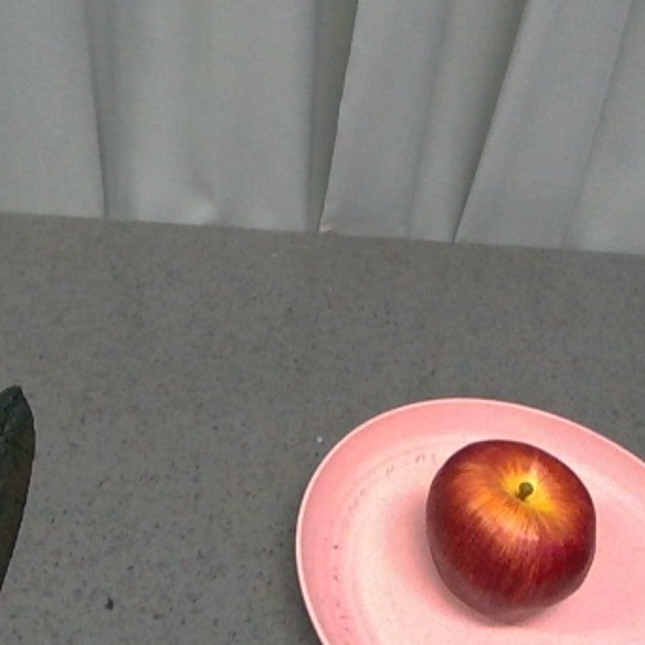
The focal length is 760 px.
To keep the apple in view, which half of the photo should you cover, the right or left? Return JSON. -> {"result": "left"}
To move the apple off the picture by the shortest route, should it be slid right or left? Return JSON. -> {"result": "right"}
